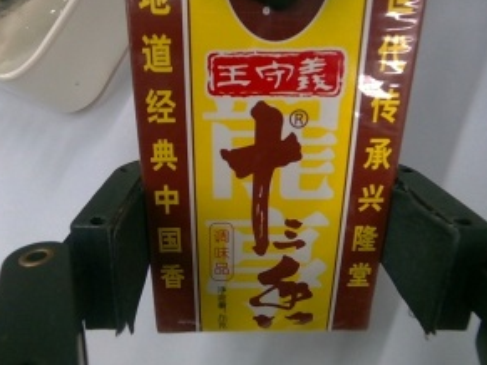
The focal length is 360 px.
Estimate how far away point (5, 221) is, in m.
0.209
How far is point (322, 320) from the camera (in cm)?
9.0
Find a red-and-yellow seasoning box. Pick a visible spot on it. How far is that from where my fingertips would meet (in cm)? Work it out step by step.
Where the fingertips would meet: at (255, 188), depth ≈ 11.4 cm
Red-and-yellow seasoning box: at (271, 87), depth ≈ 7.3 cm
Ahead = object depth − fingertip depth = 7.3 − 11.4 = -4.1 cm
Right of the fingertips ≈ 0.0 cm
Down from the fingertips ≈ -2.3 cm
Straight-line distance = √(ahead² + right² + down²) = √((-4.1)² + 0.0² + (-2.3)²) = 4.7 cm
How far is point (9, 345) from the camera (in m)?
0.044
